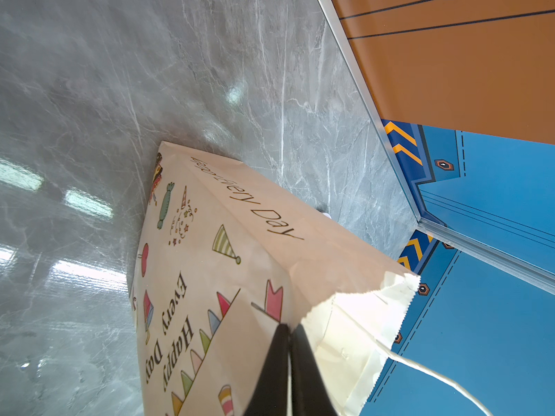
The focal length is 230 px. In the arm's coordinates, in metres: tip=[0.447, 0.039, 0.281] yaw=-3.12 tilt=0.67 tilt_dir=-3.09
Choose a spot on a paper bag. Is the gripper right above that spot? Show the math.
Paper bag: at (246, 262)
Going straight down, the gripper lands at: (164, 178)
Offset right in the image ≈ -0.001 m
Offset up in the image ≈ 0.015 m, after correcting for the viewing angle (in raw pixels, the point is below the landing spot)
Image right, in the arm's axes = (cos(yaw), sin(yaw)) = (cos(-3.12), sin(-3.12)) = (-1.000, -0.022)
Image up, in the arm's axes = (-sin(yaw), cos(yaw)) = (0.022, -1.000)
Move = offset right * image right + offset up * image up = -0.001 * (-1.000, -0.022) + 0.015 * (0.022, -1.000) = (0.001, -0.015) m
Target = tip + move = (0.447, 0.039) + (0.001, -0.015) = (0.448, 0.024) m
Length of the move = sqrt(0.001^2 + (-0.015)^2) = 0.015 m
Lined up (within 0.02 m)? 0.015 < 0.02, so yes
